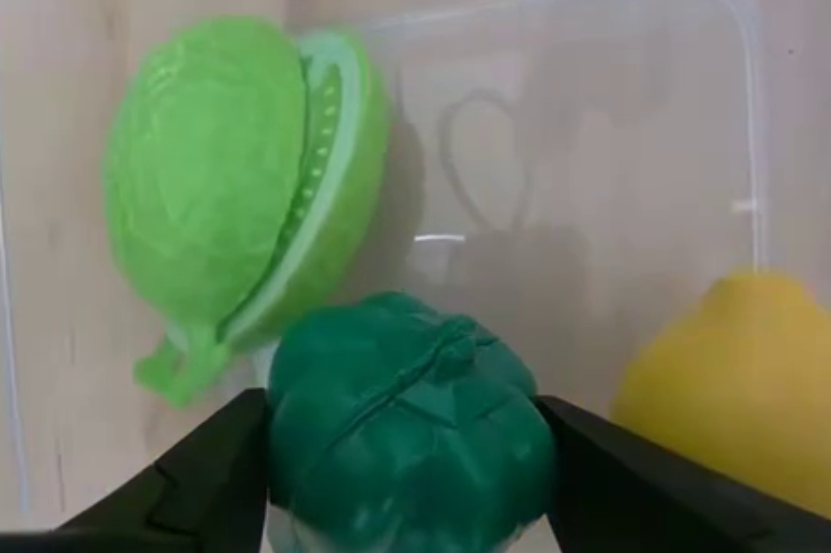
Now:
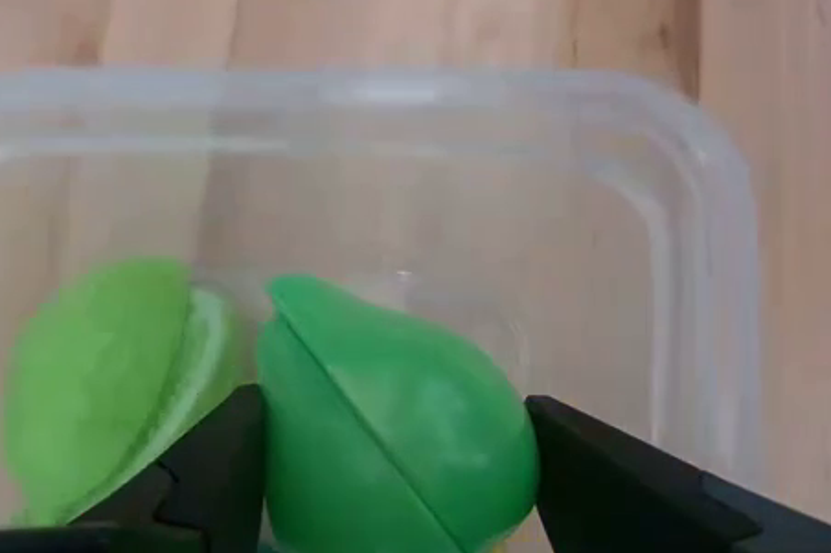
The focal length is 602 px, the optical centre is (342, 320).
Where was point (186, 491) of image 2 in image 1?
on the gripper
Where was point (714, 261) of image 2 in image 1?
out of view
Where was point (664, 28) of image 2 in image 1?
out of view
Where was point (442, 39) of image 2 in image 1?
out of view
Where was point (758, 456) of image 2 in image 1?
out of view
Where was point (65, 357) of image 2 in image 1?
[169, 128]
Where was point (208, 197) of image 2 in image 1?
out of view
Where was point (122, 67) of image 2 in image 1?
out of view
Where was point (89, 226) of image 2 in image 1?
[150, 10]
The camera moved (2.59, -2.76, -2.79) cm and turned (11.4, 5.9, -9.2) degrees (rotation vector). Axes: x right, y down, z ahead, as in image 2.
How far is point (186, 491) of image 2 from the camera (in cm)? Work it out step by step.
In image 1: it moves with the camera, so can't triangulate
Depth ≈ 6.9 cm
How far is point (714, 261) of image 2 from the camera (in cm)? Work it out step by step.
In image 1: out of view, so can't triangulate
Depth ≈ 15.9 cm
